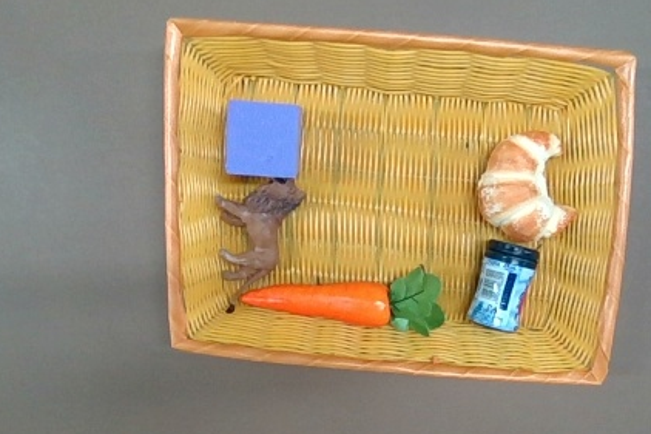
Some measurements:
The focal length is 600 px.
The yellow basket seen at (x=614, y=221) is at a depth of 20.2 inches.
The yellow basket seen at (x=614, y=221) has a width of 15.5 inches.
